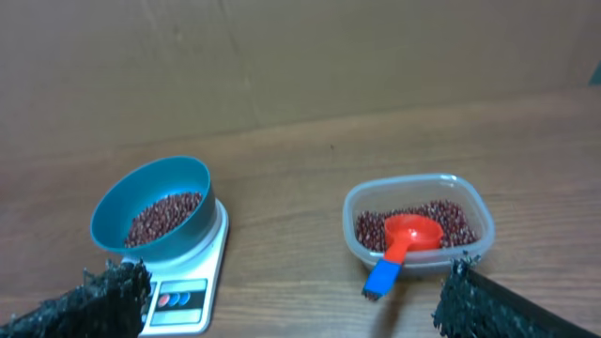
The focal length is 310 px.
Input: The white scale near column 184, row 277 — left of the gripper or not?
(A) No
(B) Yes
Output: (B)
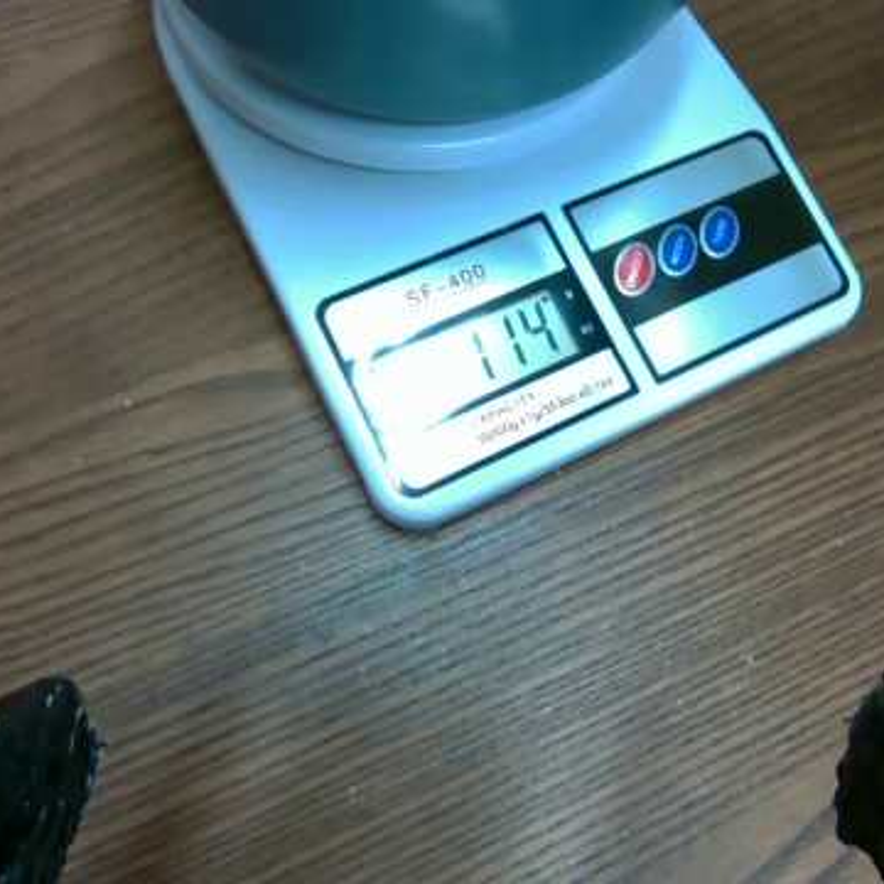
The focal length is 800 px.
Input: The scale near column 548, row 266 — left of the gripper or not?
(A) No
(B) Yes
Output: (A)
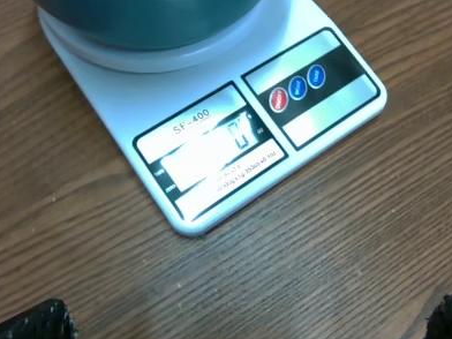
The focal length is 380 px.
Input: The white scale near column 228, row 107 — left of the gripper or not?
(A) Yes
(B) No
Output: (A)
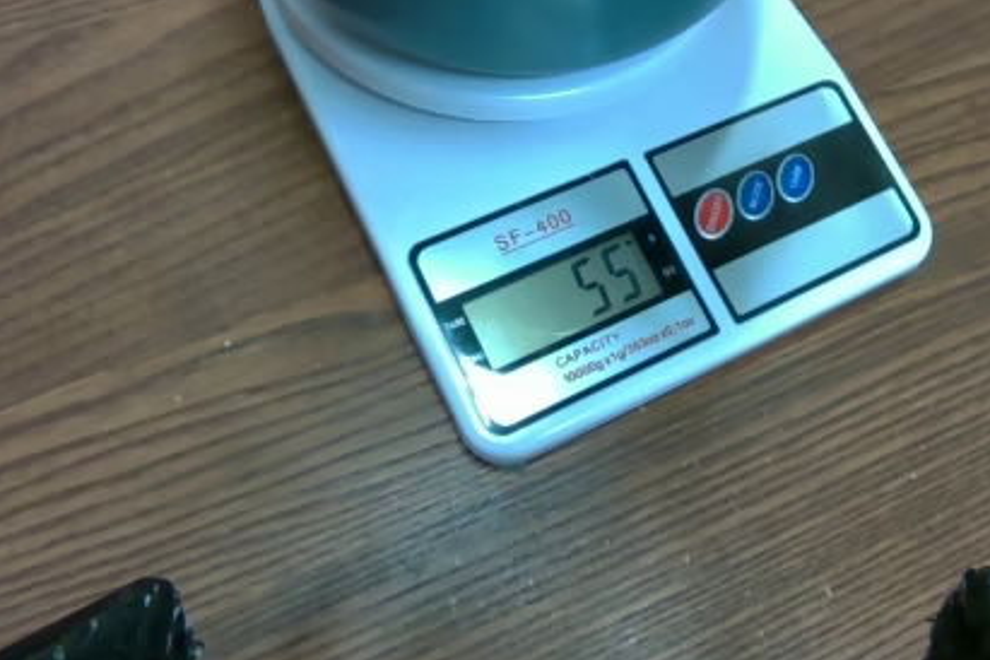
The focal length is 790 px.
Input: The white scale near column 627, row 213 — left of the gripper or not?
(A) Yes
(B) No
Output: (B)
